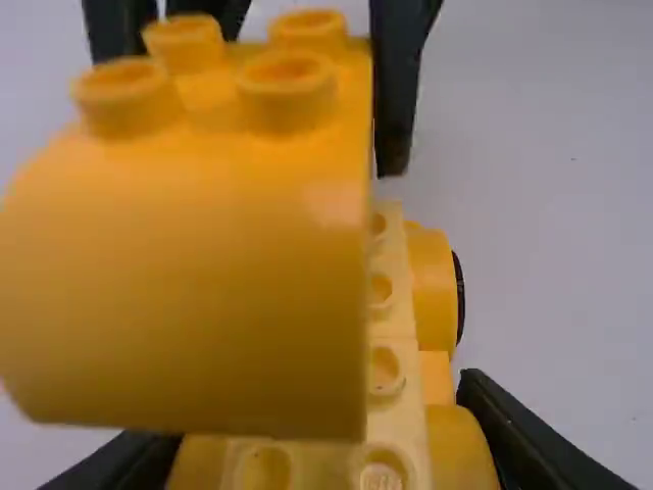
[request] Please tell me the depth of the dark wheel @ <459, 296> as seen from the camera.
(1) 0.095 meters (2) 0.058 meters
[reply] 1
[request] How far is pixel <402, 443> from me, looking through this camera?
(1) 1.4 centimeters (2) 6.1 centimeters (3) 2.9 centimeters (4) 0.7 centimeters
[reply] 2
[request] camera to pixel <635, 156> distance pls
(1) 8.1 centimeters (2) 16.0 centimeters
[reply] 2
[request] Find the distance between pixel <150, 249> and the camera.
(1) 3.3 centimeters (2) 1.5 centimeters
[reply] 1
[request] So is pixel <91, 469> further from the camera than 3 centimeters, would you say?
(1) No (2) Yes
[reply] 2
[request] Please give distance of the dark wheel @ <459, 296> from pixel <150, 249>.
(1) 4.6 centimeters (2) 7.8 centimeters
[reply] 2
